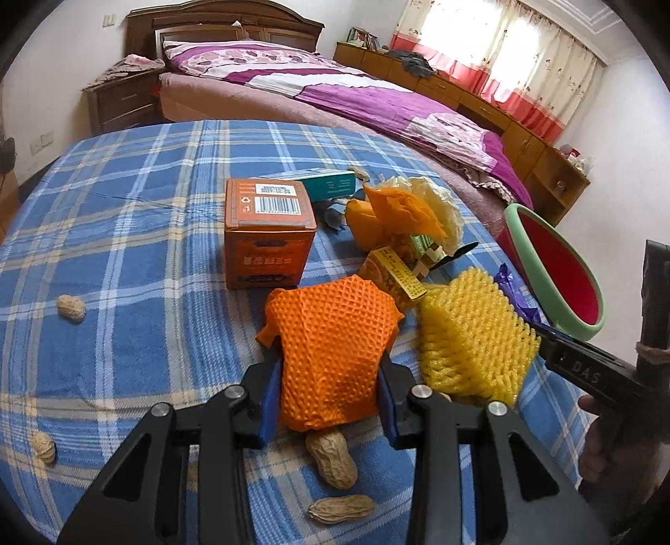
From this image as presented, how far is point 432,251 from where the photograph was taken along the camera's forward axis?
0.641 ft

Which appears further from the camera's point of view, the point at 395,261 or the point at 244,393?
the point at 395,261

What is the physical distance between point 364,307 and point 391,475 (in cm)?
8.9

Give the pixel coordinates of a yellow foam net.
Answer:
[473, 339]

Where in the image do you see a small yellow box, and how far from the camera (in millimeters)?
(395,272), 150 millimeters

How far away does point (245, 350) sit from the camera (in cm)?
12.4

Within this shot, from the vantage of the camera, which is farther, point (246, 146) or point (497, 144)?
point (497, 144)

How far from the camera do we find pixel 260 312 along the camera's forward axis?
0.459ft

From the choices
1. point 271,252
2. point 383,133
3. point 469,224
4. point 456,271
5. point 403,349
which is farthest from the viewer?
point 383,133

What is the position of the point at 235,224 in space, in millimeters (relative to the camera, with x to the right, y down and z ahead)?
(-43, -23, 108)

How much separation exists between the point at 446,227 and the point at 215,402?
16.3 centimetres

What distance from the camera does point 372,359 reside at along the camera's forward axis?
9.8cm

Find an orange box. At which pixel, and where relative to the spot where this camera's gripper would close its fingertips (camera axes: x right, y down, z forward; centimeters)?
(268, 234), offset (-2.9, -5.4, -1.6)

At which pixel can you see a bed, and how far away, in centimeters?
(335, 92), 76.8 centimeters

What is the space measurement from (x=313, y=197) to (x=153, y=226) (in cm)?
12.2

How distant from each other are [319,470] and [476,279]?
0.470 feet

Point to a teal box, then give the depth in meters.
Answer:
(331,182), 0.184 meters

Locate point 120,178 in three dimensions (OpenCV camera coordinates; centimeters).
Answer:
(-20.7, -9.7, 17.4)

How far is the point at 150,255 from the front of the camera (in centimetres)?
13.9

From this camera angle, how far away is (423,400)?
0.232ft

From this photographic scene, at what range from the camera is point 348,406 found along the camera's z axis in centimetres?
9.2

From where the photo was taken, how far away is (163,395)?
3.74 inches

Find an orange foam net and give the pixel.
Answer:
[333,348]
